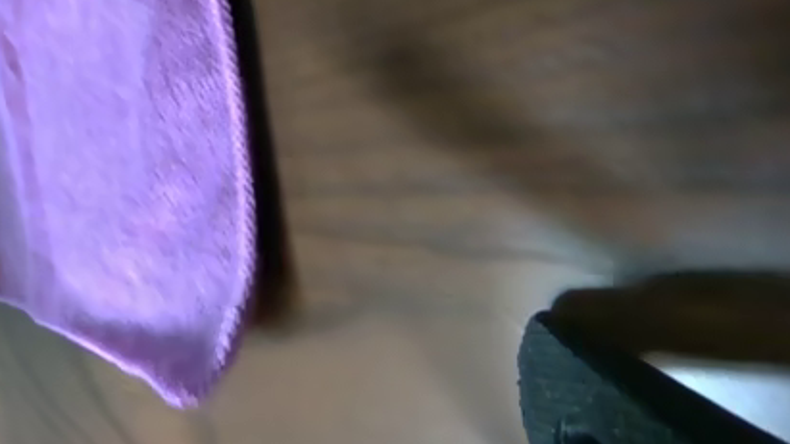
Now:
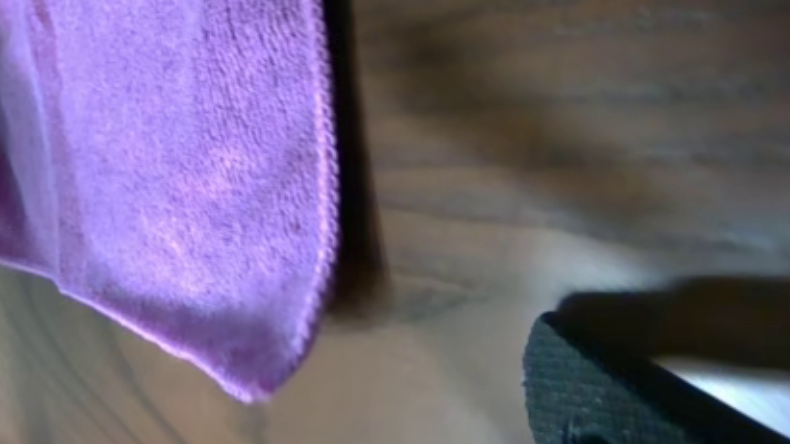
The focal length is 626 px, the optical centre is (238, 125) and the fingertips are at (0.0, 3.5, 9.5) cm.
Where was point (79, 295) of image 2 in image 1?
[52, 324]
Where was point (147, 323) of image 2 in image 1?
[108, 346]
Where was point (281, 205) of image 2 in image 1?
[213, 234]
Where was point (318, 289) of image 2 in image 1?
[239, 307]
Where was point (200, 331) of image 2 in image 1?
[151, 349]
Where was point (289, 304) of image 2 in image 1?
[220, 321]
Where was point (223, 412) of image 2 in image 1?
[179, 426]
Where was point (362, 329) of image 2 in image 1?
[282, 340]
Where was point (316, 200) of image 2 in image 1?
[238, 229]
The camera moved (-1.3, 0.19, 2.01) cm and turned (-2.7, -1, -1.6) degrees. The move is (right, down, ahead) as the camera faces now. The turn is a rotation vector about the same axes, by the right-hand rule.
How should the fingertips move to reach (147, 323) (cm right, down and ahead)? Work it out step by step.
Same point in image 1: (108, 346)
Lens distortion: small
Without the rotation = (108, 346) rotated by (2.7, 1, 1.6) degrees = (116, 309)
Parallax in x = 116 - 147 = -31 px
Pixels from centre = 116 - 238 = -122 px
Depth = (focal length × move right - pixels from centre × move ahead) / parallax = (626 × (-1.3) - (-122) × 2.01) / (-31) = (-813.8 - (-245.22)) / (-31) = -568.58 / (-31) = 18.3 cm
Right of the camera = (x - centre x) × depth / focal length = (147 - 238) × 18.3 / 626 = -2.7 cm
Down from the camera = (y - centre y) × depth / focal length = (323 - 125) × 18.3 / 626 = 5.8 cm
Offset = (right, down, depth) - fingertips = (-2.7, 5.8, 18.3) - (0.0, 3.5, 9.5) = (-2.7, 2.3, 8.8) cm
Is that point where the fingertips would close? no
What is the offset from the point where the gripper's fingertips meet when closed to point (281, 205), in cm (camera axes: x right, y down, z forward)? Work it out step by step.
Same point in image 1: (213, 234)
Lens distortion: small
Without the rotation = (213, 234) rotated by (2.7, 1, 1.6) degrees = (221, 203)
Parallax in x = 221 - 281 = -60 px
Pixels from centre = 221 - 238 = -17 px
Depth = (focal length × move right - pixels from centre × move ahead) / parallax = (626 × (-1.3) - (-17) × 2.01) / (-60) = (-813.8 - (-34.17)) / (-60) = -779.63 / (-60) = 13.0 cm
Right of the camera = (x - centre x) × depth / focal length = (281 - 238) × 13.0 / 626 = 0.9 cm
Down from the camera = (y - centre y) × depth / focal length = (205 - 125) × 13.0 / 626 = 1.7 cm
Offset = (right, down, depth) - fingertips = (0.9, 1.7, 13.0) - (0.0, 3.5, 9.5) = (0.9, -1.8, 3.5) cm
Is that point where the fingertips would close? no
